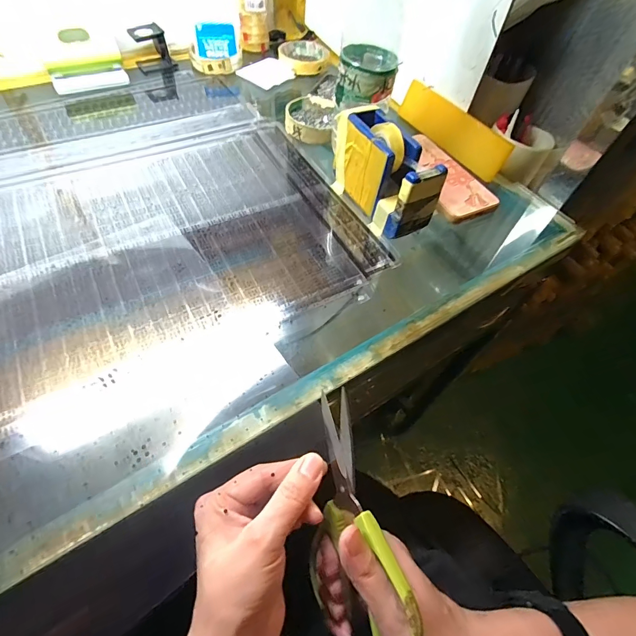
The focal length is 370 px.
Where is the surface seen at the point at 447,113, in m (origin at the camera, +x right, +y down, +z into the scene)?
(0.179, -0.282, 0.506)

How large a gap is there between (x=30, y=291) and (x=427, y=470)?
3.429ft

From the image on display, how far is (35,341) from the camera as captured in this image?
0.302 meters

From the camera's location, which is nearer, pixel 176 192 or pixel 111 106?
pixel 176 192

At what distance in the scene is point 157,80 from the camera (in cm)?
59.5

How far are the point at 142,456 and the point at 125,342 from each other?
0.102 metres

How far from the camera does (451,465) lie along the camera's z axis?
1076 millimetres

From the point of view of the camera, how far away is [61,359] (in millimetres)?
294

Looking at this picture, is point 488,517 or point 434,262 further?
point 488,517

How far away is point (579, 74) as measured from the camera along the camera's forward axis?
18.16 inches

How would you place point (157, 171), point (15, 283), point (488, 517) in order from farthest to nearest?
point (488, 517) → point (157, 171) → point (15, 283)

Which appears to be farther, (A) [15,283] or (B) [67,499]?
(A) [15,283]

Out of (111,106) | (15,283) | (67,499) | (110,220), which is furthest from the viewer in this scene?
(111,106)

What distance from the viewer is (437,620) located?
0.221 m

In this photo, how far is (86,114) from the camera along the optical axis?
614mm

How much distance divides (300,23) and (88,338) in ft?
2.394

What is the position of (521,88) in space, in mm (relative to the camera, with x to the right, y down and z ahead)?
(281, -317, 506)

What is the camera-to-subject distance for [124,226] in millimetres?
380

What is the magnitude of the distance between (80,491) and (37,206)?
30.7cm

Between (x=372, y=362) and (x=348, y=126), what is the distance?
25.5cm

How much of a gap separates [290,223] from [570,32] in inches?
17.25

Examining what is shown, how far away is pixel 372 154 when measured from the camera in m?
0.374

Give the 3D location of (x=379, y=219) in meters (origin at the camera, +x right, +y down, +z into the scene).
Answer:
(0.067, -0.108, 0.402)
